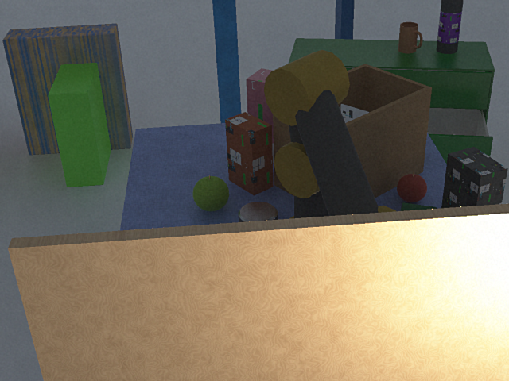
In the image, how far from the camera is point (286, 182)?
4.508ft

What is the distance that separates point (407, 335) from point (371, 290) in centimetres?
9.3

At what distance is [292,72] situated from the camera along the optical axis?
4.080 feet

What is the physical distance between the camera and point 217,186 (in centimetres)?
156.2

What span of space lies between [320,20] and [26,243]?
15.258 ft

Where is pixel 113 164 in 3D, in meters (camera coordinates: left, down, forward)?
(0.688, -0.126, 3.480)

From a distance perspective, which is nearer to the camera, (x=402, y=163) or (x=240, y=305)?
(x=240, y=305)

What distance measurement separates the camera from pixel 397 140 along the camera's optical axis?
1.592 meters

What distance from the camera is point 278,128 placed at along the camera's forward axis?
5.225 ft

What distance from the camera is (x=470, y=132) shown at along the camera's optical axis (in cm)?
265.7

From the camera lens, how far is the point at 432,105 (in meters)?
2.549

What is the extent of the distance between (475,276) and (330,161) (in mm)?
409

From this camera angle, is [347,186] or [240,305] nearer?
[240,305]

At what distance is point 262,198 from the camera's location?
1639 mm

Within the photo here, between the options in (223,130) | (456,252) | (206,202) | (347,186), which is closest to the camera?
(456,252)

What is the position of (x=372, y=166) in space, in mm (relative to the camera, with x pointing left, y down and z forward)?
(-260, -53, 1569)

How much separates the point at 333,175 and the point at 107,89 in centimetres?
242.7

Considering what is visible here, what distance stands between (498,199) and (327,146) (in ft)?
1.298

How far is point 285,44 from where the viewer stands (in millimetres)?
4810

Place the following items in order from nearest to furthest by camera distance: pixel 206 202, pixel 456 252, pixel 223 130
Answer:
1. pixel 456 252
2. pixel 206 202
3. pixel 223 130

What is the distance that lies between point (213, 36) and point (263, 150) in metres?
3.523

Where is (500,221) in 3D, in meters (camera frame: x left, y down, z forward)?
(-0.282, 0.035, 0.819)
